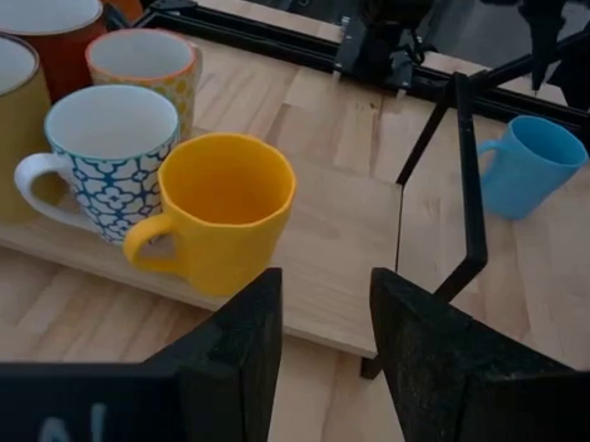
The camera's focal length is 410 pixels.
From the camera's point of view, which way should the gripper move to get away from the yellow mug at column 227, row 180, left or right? Right.
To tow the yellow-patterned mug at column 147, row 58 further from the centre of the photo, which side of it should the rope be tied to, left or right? Left.
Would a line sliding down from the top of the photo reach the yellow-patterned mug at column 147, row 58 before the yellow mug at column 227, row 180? Yes.
